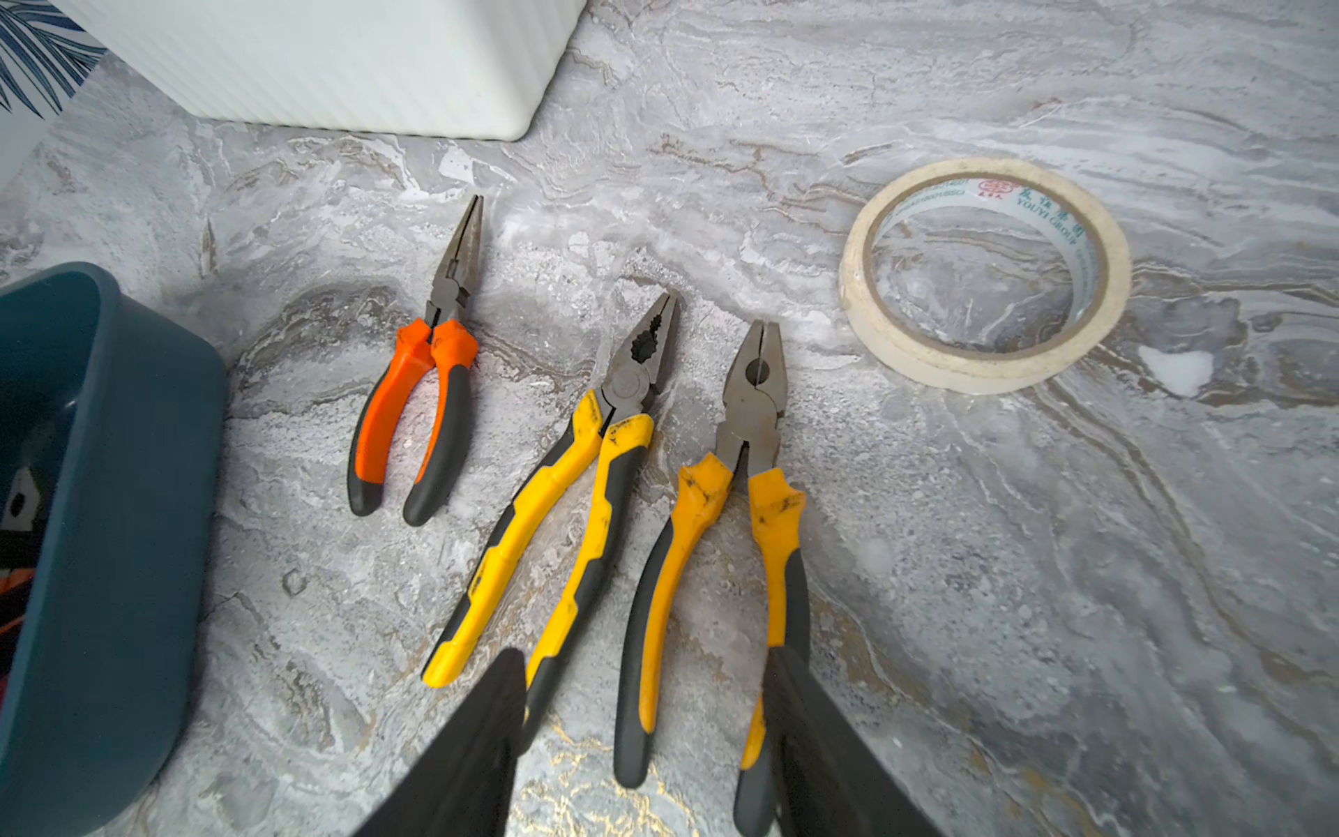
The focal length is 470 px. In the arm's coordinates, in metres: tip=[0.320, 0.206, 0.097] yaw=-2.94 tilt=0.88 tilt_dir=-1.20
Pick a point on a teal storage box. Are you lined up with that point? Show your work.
Teal storage box: at (114, 385)
Going straight down, the gripper lands at: (697, 654)
Error right in the picture: about -0.250 m
Error up in the picture: about 0.097 m
Picture right, in the arm's axes = (cos(yaw), sin(yaw)) = (cos(-2.94), sin(-2.94)) = (-0.980, -0.200)
Picture up, in the arm's axes = (-sin(yaw), cos(yaw)) = (0.200, -0.980)
Move = error right * picture right + error up * picture up = -0.250 * (-0.980, -0.200) + 0.097 * (0.200, -0.980) = (0.264, -0.045) m
Target = tip + move = (0.320, 0.206) + (0.264, -0.045) = (0.584, 0.161) m
Length of the move = sqrt(0.264^2 + (-0.045)^2) = 0.268 m
Lined up (within 0.02 m)? 0.268 >= 0.02, so no
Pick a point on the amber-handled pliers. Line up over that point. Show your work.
Amber-handled pliers: at (434, 341)
Going straight down, the gripper lands at: (697, 654)
Error right in the picture: about -0.118 m
Error up in the picture: about 0.123 m
Picture right, in the arm's axes = (cos(yaw), sin(yaw)) = (cos(-2.94), sin(-2.94)) = (-0.980, -0.200)
Picture up, in the arm's axes = (-sin(yaw), cos(yaw)) = (0.200, -0.980)
Move = error right * picture right + error up * picture up = -0.118 * (-0.980, -0.200) + 0.123 * (0.200, -0.980) = (0.140, -0.097) m
Target = tip + move = (0.320, 0.206) + (0.140, -0.097) = (0.460, 0.109) m
Length of the move = sqrt(0.140^2 + (-0.097)^2) = 0.170 m
Lined up already (within 0.02 m)? 0.170 >= 0.02, so no
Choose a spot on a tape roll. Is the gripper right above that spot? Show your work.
Tape roll: at (1011, 187)
Going straight down, the gripper lands at: (697, 654)
Error right in the picture: about 0.142 m
Error up in the picture: about 0.172 m
Picture right, in the arm's axes = (cos(yaw), sin(yaw)) = (cos(-2.94), sin(-2.94)) = (-0.980, -0.200)
Picture up, in the arm's axes = (-sin(yaw), cos(yaw)) = (0.200, -0.980)
Move = error right * picture right + error up * picture up = 0.142 * (-0.980, -0.200) + 0.172 * (0.200, -0.980) = (-0.105, -0.197) m
Target = tip + move = (0.320, 0.206) + (-0.105, -0.197) = (0.215, 0.009) m
Length of the move = sqrt((-0.105)^2 + (-0.197)^2) = 0.223 m
Lined up (within 0.02 m)? 0.223 >= 0.02, so no
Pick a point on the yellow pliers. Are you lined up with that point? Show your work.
Yellow pliers: at (611, 425)
Going straight down, the gripper lands at: (697, 654)
Error right in the picture: about -0.032 m
Error up in the picture: about 0.080 m
Picture right, in the arm's axes = (cos(yaw), sin(yaw)) = (cos(-2.94), sin(-2.94)) = (-0.980, -0.200)
Picture up, in the arm's axes = (-sin(yaw), cos(yaw)) = (0.200, -0.980)
Move = error right * picture right + error up * picture up = -0.032 * (-0.980, -0.200) + 0.080 * (0.200, -0.980) = (0.047, -0.072) m
Target = tip + move = (0.320, 0.206) + (0.047, -0.072) = (0.367, 0.134) m
Length of the move = sqrt(0.047^2 + (-0.072)^2) = 0.086 m
Lined up (within 0.02 m)? 0.086 >= 0.02, so no
